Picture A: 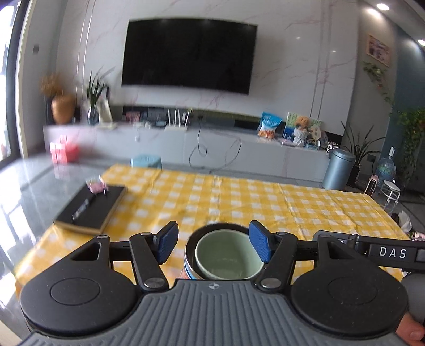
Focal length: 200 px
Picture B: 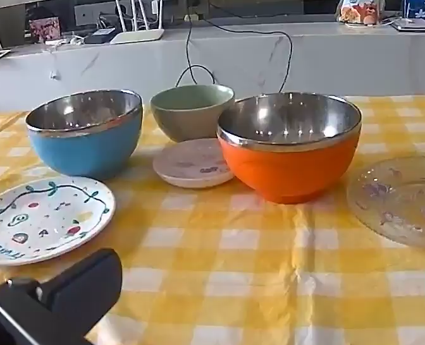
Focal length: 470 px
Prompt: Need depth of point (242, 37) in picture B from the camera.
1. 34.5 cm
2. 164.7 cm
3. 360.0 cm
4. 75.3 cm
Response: 2.

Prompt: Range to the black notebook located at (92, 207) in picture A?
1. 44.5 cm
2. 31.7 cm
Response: 1.

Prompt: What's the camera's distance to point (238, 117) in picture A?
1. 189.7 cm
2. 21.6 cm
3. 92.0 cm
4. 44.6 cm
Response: 1.

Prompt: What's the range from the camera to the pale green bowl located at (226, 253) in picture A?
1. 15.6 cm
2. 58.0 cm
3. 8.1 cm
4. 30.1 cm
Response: 4.

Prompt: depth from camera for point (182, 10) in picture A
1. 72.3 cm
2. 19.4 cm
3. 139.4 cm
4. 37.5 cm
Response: 3.

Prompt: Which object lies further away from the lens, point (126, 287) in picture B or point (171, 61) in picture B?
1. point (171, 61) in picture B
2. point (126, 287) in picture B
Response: 1.

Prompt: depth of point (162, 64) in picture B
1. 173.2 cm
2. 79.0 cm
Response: 1.

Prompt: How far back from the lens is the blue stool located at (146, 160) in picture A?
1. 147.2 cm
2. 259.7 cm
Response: 1.

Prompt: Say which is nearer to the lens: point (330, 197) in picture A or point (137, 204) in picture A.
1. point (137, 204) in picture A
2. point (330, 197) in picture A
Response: 1.

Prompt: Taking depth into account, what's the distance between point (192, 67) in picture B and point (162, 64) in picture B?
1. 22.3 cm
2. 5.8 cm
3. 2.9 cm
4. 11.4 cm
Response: 4.

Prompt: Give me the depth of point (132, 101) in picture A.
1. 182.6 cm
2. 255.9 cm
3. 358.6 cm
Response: 1.

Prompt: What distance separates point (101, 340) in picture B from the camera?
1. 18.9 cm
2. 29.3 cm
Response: 2.

